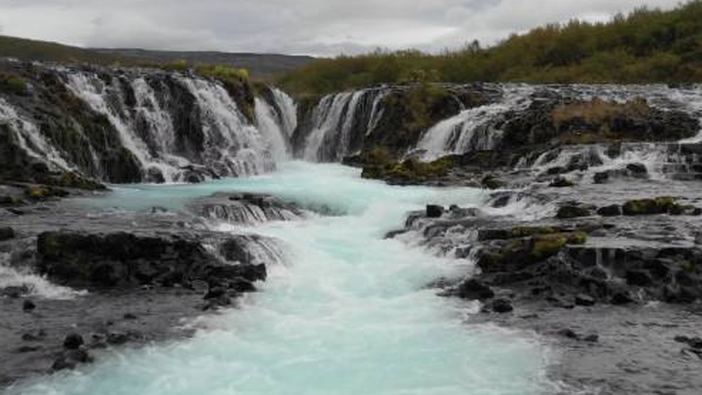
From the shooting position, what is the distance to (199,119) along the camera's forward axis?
3832 centimetres

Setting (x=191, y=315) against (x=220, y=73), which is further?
(x=220, y=73)

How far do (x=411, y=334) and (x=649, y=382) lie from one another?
4.11 m

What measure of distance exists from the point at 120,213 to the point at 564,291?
12471mm

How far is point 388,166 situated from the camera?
34.6m

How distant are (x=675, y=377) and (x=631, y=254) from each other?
508 centimetres

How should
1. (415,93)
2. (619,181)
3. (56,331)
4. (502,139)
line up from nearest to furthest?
(56,331) → (619,181) → (502,139) → (415,93)

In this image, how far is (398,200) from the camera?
26115 millimetres

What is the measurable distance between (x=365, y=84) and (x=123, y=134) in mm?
47677

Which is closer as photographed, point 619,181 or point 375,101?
point 619,181

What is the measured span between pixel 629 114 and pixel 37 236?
93.9 feet

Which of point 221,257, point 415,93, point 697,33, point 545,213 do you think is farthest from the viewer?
point 697,33

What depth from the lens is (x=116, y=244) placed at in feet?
53.2

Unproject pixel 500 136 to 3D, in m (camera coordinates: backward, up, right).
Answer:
(-36.85, 3.06, 7.39)

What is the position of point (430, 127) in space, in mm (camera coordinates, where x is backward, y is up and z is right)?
(-41941, 3984, 4486)

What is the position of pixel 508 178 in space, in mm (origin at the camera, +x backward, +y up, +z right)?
(-29456, 745, 6232)

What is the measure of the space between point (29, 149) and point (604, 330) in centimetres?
2293

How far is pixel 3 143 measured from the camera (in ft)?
89.2

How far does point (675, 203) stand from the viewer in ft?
68.4

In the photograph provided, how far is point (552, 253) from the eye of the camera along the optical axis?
52.4 ft

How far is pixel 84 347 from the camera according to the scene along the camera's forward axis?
11696mm

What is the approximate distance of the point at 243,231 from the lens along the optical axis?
20529 millimetres

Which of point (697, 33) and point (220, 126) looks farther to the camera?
point (697, 33)
